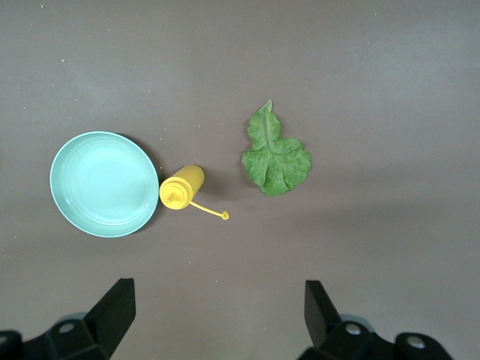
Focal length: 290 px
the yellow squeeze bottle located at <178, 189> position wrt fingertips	Left 73 mm; up 22 mm; forward 239 mm
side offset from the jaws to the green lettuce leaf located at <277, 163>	Right 80 mm
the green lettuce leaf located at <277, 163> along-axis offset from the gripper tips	378 mm
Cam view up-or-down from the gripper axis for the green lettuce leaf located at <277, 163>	Up
